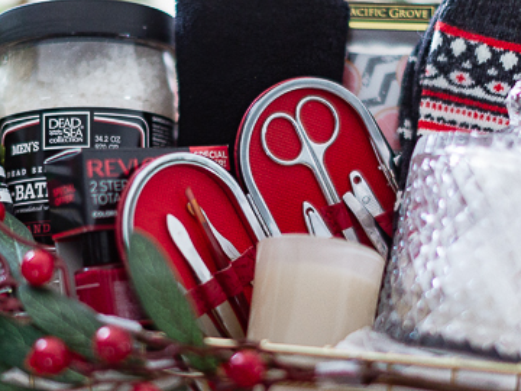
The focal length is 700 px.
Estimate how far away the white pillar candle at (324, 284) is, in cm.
40.7
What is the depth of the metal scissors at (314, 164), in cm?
52.9
